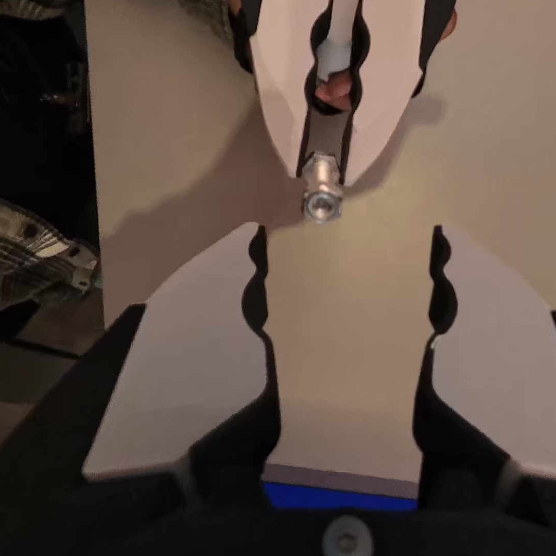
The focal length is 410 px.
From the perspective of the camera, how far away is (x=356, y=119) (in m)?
0.152

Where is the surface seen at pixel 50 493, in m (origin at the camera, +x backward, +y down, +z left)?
(-0.066, 0.029, 0.030)

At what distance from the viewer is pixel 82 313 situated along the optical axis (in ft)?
4.852

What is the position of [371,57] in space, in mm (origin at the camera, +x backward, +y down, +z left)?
(-156, -89, -39)

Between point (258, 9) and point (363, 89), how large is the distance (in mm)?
52

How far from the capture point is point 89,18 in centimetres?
35.1

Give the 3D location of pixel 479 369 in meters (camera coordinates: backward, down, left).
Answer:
(-0.072, 0.017, -0.038)

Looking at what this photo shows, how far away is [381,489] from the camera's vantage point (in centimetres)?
50.6

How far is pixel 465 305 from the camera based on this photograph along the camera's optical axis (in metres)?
0.086

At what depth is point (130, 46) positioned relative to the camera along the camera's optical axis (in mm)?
353

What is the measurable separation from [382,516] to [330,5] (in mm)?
179

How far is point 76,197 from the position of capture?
1.601 feet

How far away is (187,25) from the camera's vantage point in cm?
33.7

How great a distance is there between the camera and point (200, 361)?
0.270 feet
